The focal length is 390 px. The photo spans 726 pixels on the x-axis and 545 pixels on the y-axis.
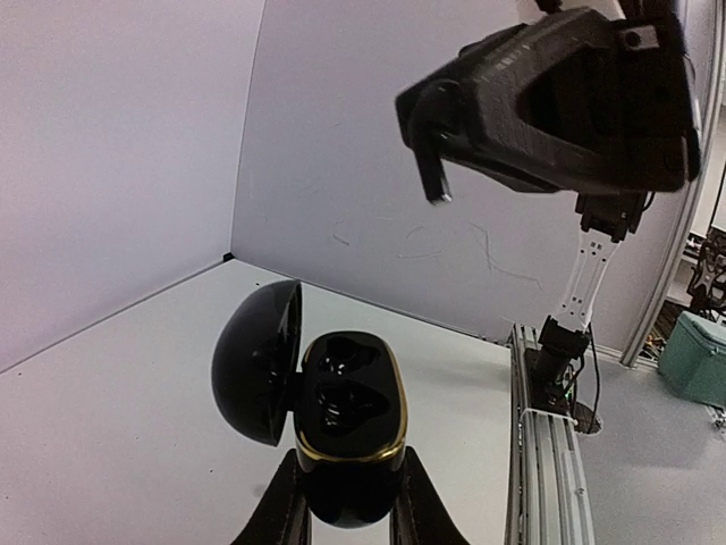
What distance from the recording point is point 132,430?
40.2 centimetres

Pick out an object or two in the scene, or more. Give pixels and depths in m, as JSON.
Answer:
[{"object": "open black charging case", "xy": [349, 397], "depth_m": 0.082}, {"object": "rail", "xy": [546, 455], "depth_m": 0.465}]

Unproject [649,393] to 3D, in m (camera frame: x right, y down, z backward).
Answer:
(0.658, 0.282, -0.646)

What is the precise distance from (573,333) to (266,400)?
60.7cm

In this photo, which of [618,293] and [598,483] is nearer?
[598,483]

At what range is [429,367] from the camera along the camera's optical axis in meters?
0.67

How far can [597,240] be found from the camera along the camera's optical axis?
0.46 metres

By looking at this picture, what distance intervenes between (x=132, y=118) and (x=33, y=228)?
25.3 centimetres

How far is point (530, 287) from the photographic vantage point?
800 millimetres

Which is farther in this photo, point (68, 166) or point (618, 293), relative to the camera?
point (618, 293)

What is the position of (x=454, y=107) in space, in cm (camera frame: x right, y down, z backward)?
(2.4, -3.8, -8.4)

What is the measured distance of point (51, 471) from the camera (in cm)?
30.1

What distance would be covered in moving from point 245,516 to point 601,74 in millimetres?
449

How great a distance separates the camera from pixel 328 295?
876 mm

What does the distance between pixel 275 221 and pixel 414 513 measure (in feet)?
3.00

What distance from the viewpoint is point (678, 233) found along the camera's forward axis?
25.31 inches

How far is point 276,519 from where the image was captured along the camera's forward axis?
61 millimetres

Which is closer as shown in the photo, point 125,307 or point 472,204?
point 125,307
